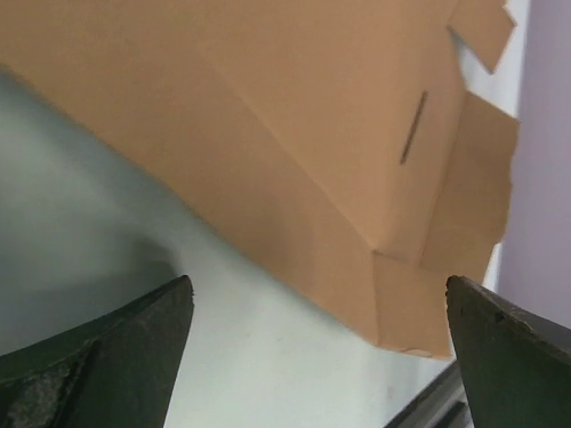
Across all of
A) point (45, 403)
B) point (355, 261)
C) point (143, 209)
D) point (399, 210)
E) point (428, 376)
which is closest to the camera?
point (45, 403)

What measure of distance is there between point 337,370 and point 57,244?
0.586 feet

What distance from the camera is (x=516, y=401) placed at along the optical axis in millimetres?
90

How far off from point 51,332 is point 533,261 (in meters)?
0.651

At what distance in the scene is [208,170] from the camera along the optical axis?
15.9cm

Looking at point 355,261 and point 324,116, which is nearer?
point 324,116

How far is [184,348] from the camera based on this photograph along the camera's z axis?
0.147 m

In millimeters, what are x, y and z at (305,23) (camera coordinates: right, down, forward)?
(9, -83, 199)

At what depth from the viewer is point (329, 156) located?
0.224 meters

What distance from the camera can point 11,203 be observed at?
11.3 cm

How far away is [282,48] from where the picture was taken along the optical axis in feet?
0.620

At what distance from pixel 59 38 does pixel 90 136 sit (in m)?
0.025

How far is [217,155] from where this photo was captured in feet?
0.533

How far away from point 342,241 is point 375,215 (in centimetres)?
4.1

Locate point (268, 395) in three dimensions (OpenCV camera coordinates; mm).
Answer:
(-8, 84, 203)

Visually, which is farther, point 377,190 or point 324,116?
point 377,190

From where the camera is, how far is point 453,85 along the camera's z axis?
35.4cm

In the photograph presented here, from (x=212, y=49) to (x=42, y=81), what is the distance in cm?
6.2

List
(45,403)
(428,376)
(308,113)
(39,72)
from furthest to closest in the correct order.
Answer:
(428,376) → (308,113) → (39,72) → (45,403)

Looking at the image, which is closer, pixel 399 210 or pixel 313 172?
pixel 313 172

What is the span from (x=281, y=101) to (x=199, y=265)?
7.8 centimetres

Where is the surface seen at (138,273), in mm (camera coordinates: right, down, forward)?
(-46, 19, 143)

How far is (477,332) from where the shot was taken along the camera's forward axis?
0.114 metres
